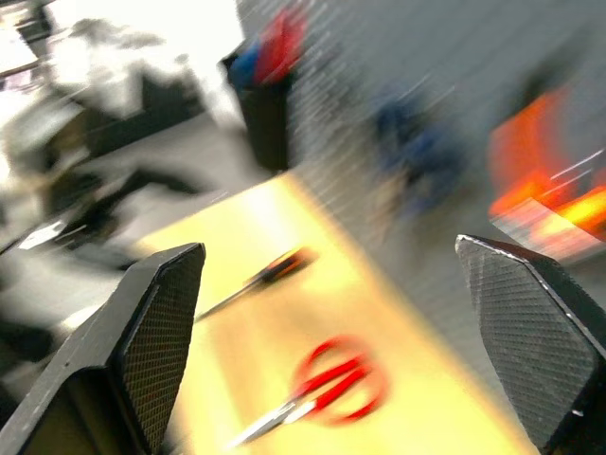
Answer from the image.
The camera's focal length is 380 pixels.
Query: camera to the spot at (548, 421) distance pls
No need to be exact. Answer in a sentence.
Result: Along the camera's viewing axis, the spot at (548, 421) is 3 inches out.
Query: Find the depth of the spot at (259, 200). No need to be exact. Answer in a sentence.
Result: Looking through the camera, the spot at (259, 200) is about 26 inches away.
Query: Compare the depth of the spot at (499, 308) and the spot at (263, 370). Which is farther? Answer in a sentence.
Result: For the spot at (499, 308) versus the spot at (263, 370), the deeper object is the spot at (263, 370).
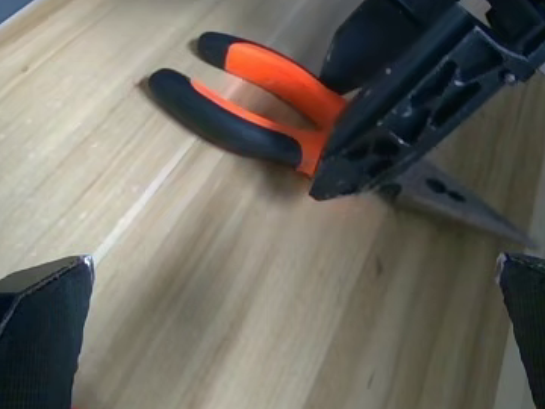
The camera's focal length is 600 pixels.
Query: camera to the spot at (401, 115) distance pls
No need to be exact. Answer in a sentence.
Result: Along the camera's viewing axis, the spot at (401, 115) is 7 inches out.
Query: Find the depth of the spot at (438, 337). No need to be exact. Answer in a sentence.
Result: Looking through the camera, the spot at (438, 337) is about 8 inches away.
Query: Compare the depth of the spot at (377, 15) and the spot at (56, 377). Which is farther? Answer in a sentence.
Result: For the spot at (377, 15) versus the spot at (56, 377), the deeper object is the spot at (377, 15).
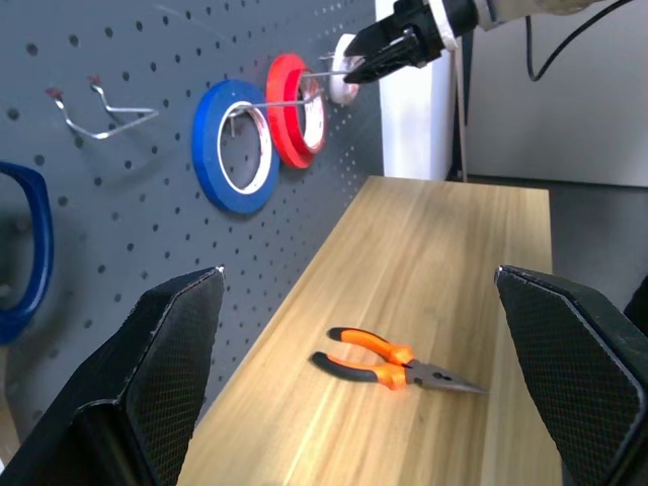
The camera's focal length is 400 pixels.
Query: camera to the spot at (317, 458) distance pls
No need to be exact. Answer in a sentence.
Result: Along the camera's viewing axis, the spot at (317, 458) is 12 inches out.
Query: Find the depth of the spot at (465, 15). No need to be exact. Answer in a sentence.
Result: Looking through the camera, the spot at (465, 15) is about 15 inches away.
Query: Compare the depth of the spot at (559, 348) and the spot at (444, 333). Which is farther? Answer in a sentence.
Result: For the spot at (559, 348) versus the spot at (444, 333), the deeper object is the spot at (444, 333).
